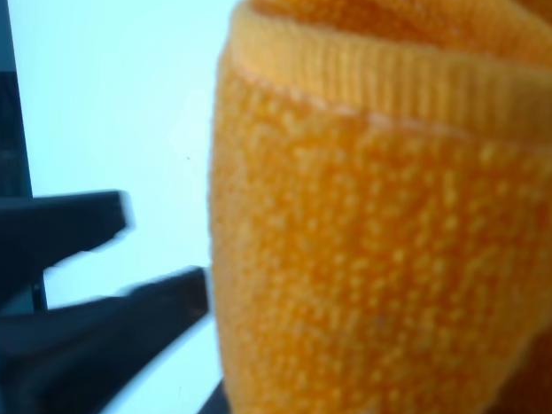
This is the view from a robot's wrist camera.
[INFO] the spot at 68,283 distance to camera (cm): 48
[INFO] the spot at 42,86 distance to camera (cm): 42
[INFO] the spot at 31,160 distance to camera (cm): 49
